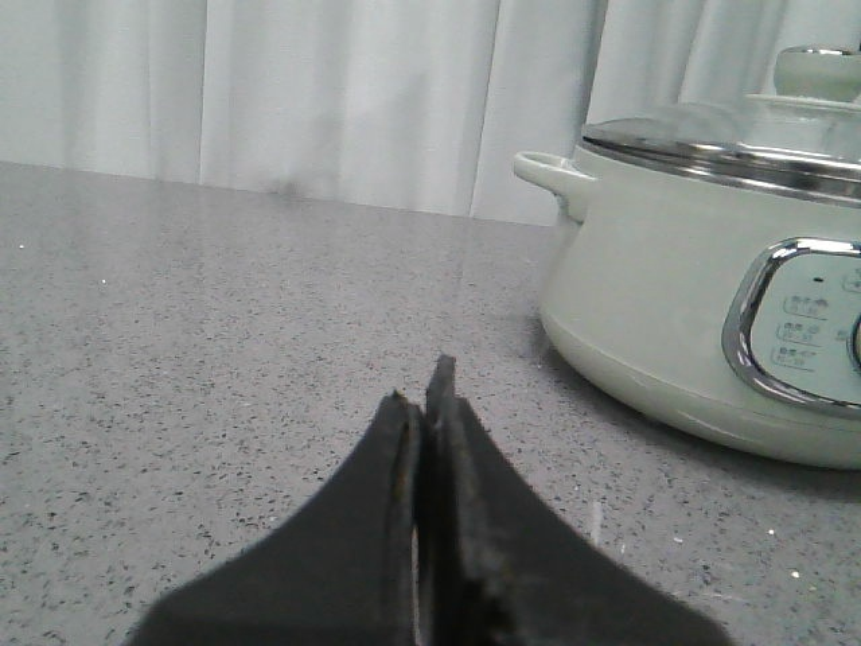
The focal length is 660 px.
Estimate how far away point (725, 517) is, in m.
0.281
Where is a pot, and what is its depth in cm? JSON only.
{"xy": [700, 310], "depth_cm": 30.0}
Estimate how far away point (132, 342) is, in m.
0.371
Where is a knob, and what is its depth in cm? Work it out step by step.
Position in the image: (817, 70)
Edges: (815, 97), (820, 47)
Size in pixels = √((820 − 815)² + (97 − 47)²) = 50 px
Actual size ≈ 2.5 cm
Distance = focal length × actual size / size in pixels = 660 × 2.5 / 50 = 33.0 cm
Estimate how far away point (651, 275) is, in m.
0.315
